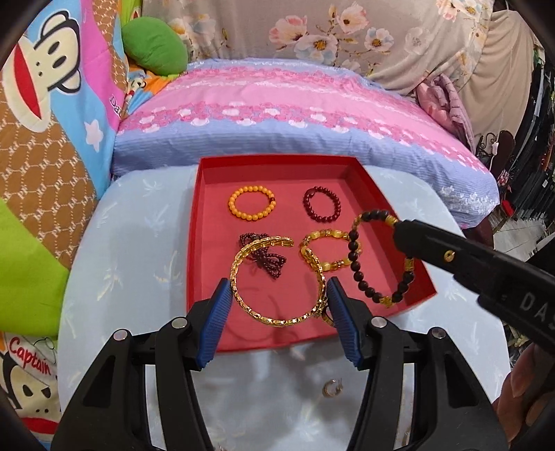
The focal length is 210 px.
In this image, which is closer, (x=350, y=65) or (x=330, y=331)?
(x=330, y=331)

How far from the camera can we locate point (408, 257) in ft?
0.353

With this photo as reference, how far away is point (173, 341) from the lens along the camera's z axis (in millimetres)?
63

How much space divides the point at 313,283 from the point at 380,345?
16.6 cm

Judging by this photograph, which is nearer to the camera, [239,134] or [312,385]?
[312,385]

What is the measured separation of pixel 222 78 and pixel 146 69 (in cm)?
29.3

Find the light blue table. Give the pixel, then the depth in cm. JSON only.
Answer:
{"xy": [139, 243], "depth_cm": 23.3}

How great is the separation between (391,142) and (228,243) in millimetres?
435

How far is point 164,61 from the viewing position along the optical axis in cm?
51.7

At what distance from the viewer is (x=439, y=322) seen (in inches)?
7.84

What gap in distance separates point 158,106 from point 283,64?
2.301ft

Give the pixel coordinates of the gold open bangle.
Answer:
(243, 264)

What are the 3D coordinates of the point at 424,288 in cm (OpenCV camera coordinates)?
(16.4, 7.1, 19.0)

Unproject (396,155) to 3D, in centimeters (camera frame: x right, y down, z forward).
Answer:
(27.5, -15.9, 41.8)

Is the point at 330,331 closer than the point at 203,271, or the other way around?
the point at 330,331

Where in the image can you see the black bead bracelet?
(357, 274)

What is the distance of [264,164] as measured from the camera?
11.85 inches

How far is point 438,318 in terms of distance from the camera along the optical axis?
7.99 inches

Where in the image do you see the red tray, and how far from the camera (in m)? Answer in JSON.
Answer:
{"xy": [381, 266], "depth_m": 0.249}

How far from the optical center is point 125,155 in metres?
0.335

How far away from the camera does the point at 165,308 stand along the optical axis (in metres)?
0.189
